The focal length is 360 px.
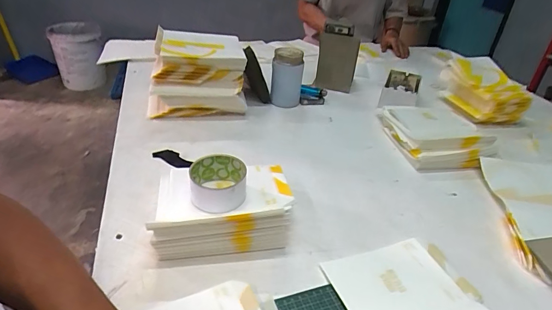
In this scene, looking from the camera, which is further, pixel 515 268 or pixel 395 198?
pixel 395 198

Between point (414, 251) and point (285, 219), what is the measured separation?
20.0 centimetres

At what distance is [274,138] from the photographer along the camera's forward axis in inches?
32.43

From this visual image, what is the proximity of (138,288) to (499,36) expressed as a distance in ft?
8.432

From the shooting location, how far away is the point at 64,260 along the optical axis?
373 millimetres

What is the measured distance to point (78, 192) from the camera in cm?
186.8

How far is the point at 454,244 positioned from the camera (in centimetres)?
57.3

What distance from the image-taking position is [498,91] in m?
0.940

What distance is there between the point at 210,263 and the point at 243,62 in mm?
485

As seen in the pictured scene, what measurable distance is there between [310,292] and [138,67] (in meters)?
0.969

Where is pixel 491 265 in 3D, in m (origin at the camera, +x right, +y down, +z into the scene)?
(0.318, 0.163, 0.537)

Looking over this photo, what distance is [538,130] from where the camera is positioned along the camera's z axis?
3.067 ft

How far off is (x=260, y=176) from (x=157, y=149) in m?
0.234

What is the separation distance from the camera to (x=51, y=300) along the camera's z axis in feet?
1.089

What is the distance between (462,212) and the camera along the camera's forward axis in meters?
0.628

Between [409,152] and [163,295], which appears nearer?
[163,295]

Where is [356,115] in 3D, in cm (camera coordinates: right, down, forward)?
(21.3, -10.4, 95.9)

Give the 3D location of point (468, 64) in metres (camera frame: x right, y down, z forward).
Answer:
(0.592, -0.279, 1.120)

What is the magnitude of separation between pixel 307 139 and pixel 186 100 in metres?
0.297

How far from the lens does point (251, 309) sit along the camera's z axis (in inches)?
16.79

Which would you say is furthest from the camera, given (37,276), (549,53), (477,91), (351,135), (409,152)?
(549,53)

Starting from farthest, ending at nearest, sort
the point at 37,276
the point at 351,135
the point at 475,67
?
the point at 475,67
the point at 351,135
the point at 37,276

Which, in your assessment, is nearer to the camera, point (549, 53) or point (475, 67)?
point (475, 67)
